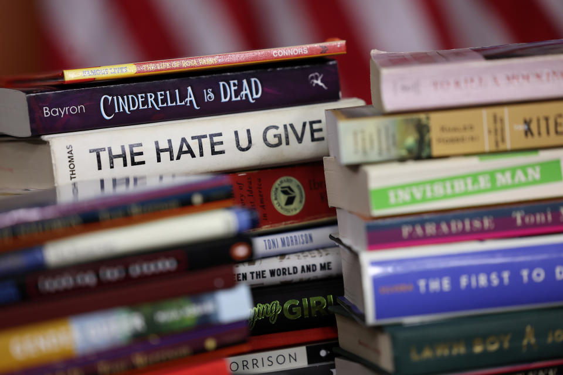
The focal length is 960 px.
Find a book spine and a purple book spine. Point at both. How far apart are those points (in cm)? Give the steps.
Book spine: at (196, 143), depth ≈ 61.7 cm
Purple book spine: at (184, 97), depth ≈ 62.5 cm
Difference across the image ≈ 3.2 cm
Depth difference = 62.5 − 61.7 = 0.8 cm
Distance = √(difference across the image² + depth difference²) = √(3.2² + 0.8²) = 3.3 cm
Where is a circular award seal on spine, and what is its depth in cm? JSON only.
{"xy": [288, 195], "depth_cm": 64.0}
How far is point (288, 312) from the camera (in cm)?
60.9
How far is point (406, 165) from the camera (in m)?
0.535
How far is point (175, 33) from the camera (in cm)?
81.7
